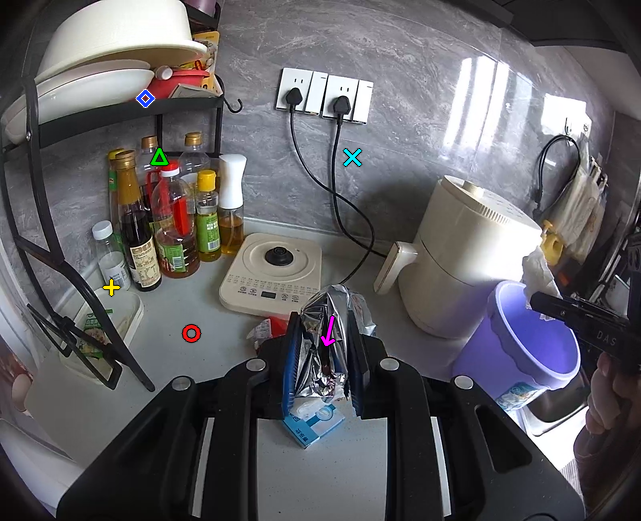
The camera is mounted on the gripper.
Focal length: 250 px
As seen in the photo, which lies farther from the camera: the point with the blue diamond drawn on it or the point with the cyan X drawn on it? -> The point with the cyan X drawn on it.
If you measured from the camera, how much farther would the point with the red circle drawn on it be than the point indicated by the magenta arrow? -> Approx. 236 mm.
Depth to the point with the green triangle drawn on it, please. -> Approx. 371 mm.
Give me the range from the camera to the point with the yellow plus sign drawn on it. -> Approx. 332 mm.
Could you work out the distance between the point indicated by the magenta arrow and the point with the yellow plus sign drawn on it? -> Approx. 453 mm.
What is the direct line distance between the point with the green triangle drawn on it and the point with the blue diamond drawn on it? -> Approx. 183 mm.
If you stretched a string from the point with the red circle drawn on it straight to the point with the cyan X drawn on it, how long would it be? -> Approx. 440 mm.
